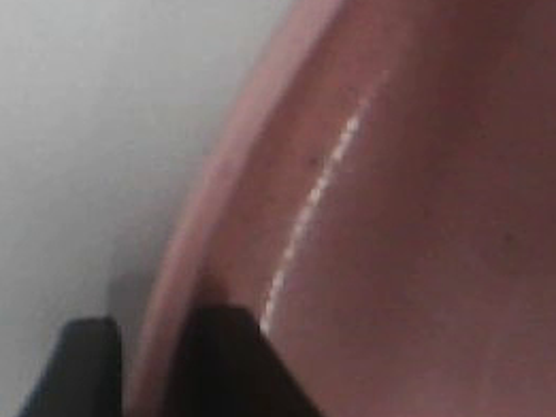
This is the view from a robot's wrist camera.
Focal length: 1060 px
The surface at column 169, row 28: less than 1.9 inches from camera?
Nope.
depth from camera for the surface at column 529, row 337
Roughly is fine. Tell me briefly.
Around 5 inches.
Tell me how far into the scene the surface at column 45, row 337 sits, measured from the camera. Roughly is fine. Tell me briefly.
Approximately 5 inches.
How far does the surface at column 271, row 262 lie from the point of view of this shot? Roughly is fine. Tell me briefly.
Close to 5 inches.
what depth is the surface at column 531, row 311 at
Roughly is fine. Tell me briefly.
Its depth is about 5 inches.
